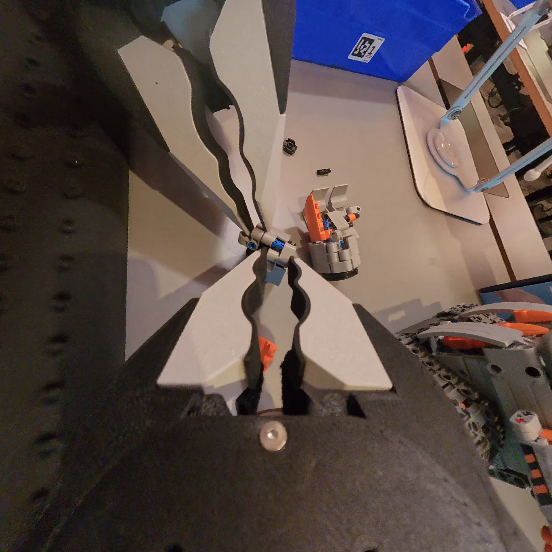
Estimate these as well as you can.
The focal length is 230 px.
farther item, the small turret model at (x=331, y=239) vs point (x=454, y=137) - point (x=454, y=137)
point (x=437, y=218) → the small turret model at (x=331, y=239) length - 0.231 meters
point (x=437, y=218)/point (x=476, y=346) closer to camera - point (x=476, y=346)
